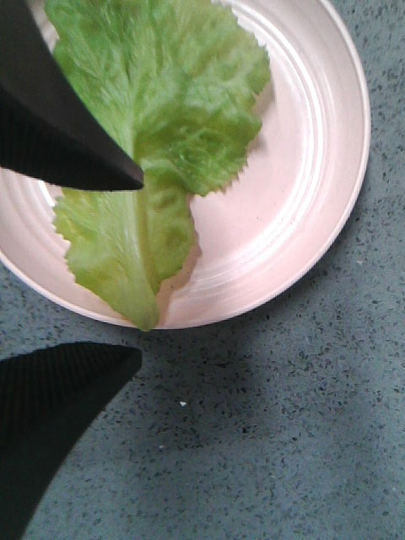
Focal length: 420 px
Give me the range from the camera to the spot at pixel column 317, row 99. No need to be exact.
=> 219 millimeters
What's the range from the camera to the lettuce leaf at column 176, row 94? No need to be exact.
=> 205 millimeters
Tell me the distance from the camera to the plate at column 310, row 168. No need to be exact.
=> 218 millimeters
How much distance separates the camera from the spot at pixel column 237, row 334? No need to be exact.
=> 223 millimeters
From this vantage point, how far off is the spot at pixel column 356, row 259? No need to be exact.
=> 226 millimeters
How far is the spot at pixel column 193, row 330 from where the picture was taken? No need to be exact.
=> 223 millimeters
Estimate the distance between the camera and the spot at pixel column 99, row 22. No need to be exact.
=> 209 millimeters
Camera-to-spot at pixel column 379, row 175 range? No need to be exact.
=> 229 millimeters
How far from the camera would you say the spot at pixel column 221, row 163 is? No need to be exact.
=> 219 millimeters
